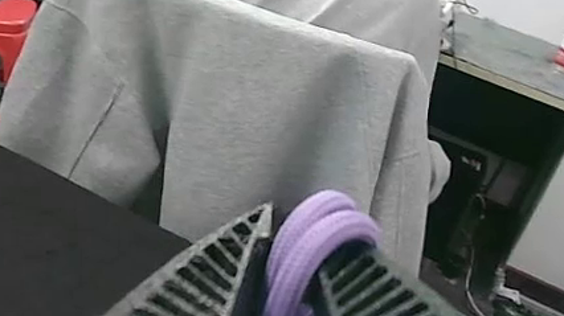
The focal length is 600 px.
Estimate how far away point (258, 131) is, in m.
0.802
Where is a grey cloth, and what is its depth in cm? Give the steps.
Location: (150, 79)
Opposite edges: (24, 48), (427, 193)
Size in the image = √((427 − 24)² + (193 − 48)²) = 428 px
True size ≈ 59.4 cm
Distance = focal length × true size / size in the image = 600 × 59.4 / 428 = 83.3 cm
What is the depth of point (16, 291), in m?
0.543
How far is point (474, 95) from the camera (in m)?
1.971
